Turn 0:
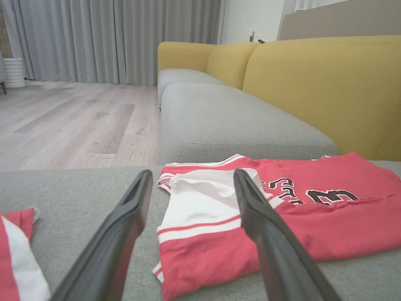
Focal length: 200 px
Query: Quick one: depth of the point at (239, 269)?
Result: 170mm.
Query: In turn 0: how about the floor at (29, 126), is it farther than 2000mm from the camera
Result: No.
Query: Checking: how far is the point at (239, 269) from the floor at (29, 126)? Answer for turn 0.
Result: 1782mm.
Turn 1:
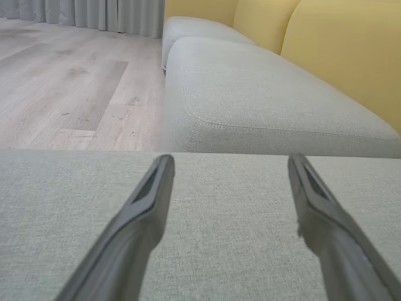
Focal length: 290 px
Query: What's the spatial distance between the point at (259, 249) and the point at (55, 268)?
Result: 142mm.
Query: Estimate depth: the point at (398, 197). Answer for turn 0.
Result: 296mm.
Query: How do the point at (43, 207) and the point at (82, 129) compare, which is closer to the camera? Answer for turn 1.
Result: The point at (43, 207).
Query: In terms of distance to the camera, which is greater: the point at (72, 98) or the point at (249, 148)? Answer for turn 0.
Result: The point at (72, 98).
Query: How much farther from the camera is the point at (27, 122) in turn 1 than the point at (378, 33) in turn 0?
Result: 226mm.
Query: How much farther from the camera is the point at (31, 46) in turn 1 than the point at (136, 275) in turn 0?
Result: 2004mm.
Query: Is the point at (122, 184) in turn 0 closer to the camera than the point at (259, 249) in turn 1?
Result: No.
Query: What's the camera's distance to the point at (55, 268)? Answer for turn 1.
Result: 195mm.
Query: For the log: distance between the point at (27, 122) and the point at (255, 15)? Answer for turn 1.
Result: 1531mm.
